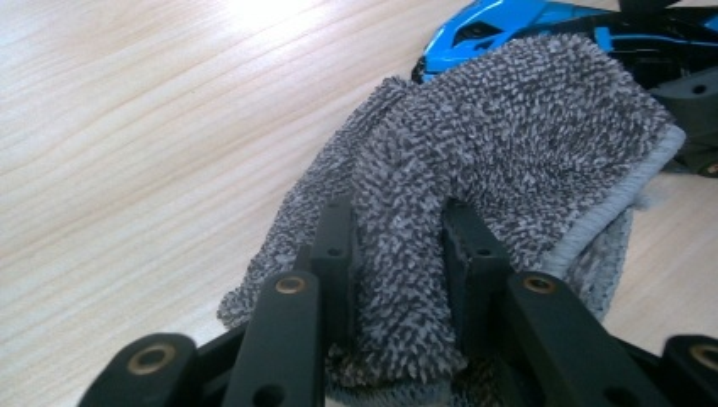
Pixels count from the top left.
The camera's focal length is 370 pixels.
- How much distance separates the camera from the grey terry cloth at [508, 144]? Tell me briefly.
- The z-distance from the camera to the grey terry cloth at [508, 144] is 86mm.
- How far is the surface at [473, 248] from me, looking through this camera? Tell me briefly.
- The surface at [473, 248] lies at roughly 66mm from the camera.
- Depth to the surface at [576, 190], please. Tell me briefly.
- The camera sees the surface at [576, 190] at a depth of 84mm.
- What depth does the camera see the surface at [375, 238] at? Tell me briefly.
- The distance between the lens and the surface at [375, 238] is 77mm.
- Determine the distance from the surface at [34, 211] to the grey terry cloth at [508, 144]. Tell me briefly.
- Straight-line distance, the surface at [34, 211] to the grey terry cloth at [508, 144]: 168mm.
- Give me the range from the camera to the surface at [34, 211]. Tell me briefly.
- From the viewpoint of this photo, the surface at [34, 211] is 139mm away.
